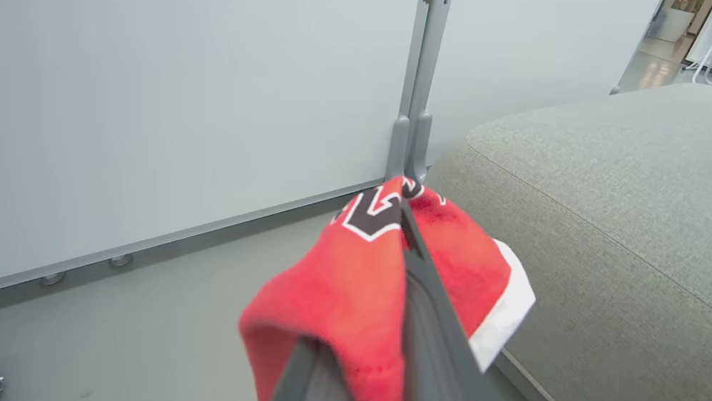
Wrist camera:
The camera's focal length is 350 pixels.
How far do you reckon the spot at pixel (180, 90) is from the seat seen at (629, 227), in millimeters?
612 mm
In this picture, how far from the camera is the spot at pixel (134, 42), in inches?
18 in
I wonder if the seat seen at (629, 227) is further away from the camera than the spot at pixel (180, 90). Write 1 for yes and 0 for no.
0
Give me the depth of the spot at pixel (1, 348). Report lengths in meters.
0.48 m
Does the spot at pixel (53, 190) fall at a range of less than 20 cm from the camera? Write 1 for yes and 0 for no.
0
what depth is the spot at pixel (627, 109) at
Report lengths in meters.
0.61 m
